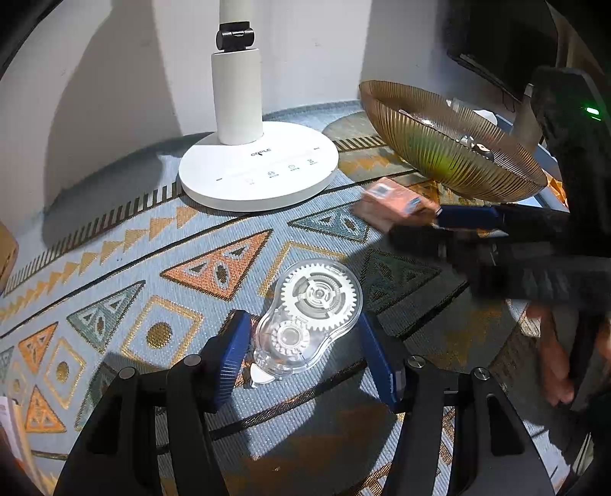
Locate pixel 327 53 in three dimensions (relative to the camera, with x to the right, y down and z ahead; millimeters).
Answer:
(33, -277, 234)

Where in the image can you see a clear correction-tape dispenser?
(309, 317)

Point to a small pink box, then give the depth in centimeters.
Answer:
(397, 202), 16.0 centimeters

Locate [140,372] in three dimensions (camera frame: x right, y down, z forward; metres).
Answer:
(-0.094, 0.068, 0.098)

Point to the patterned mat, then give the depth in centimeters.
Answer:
(115, 267), 13.9 centimeters

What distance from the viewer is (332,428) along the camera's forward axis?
91 millimetres

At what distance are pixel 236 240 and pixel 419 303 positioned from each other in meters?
0.131

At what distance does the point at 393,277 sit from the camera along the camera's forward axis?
0.486 feet

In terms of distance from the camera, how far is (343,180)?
0.210m

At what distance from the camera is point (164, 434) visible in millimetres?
79

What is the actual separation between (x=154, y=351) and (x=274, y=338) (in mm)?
74

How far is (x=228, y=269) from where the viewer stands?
145 mm

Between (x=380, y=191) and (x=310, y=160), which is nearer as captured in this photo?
(x=380, y=191)

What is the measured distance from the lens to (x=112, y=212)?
0.575 feet

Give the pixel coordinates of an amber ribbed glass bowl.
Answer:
(451,153)

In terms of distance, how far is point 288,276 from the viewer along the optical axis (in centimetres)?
13.0

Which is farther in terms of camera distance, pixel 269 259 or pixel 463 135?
pixel 463 135

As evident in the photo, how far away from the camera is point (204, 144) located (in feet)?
0.707

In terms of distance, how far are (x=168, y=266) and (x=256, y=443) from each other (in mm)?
124

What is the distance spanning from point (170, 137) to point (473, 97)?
27.20 inches

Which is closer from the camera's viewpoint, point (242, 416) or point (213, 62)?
point (242, 416)
